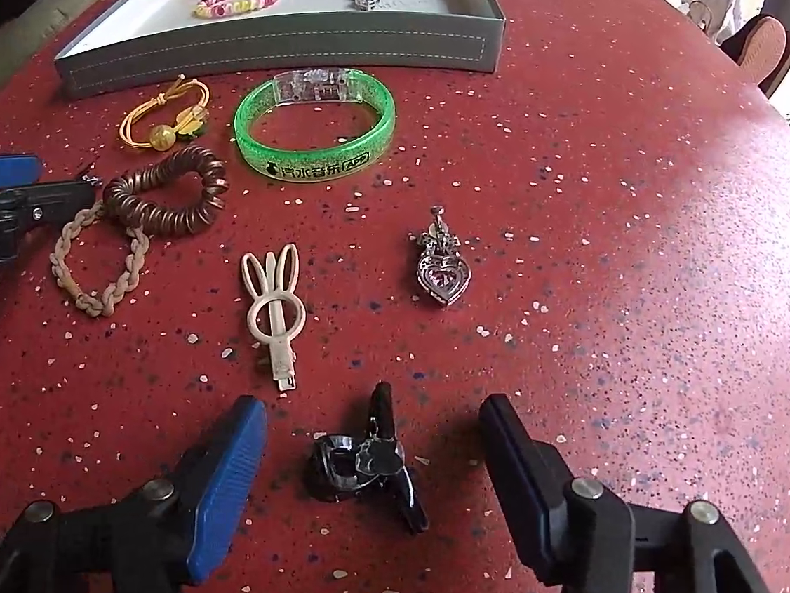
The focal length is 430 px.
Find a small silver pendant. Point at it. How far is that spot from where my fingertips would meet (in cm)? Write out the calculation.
Where the fingertips would meet: at (373, 414), depth ≈ 12.9 cm
Small silver pendant: at (442, 271), depth ≈ 14.6 cm
Ahead = object depth - fingertip depth = 14.6 - 12.9 = 1.7 cm
Right of the fingertips ≈ 2.4 cm
Down from the fingertips ≈ -4.5 cm
Total distance = √(ahead² + right² + down²) = √(1.7² + 2.4² + (-4.5)²) = 5.4 cm
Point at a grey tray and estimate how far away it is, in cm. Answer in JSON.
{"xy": [438, 15], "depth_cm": 19.3}
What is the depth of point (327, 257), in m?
0.156
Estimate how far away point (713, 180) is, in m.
0.185
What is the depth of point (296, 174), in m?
0.171
